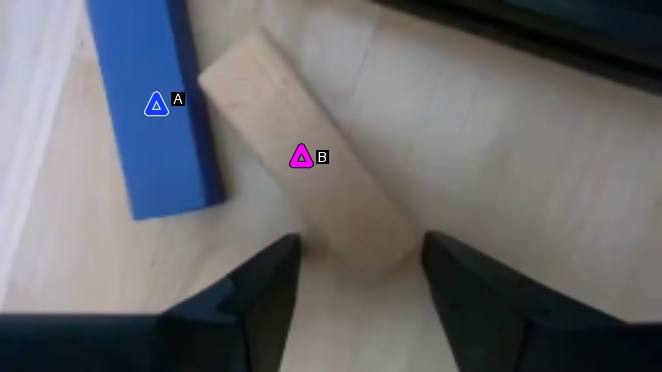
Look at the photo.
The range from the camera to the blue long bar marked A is 99 mm.
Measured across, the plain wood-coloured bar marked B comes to 23 mm.
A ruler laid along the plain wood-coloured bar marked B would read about 80 mm.
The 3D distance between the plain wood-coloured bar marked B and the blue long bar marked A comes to 46 mm.
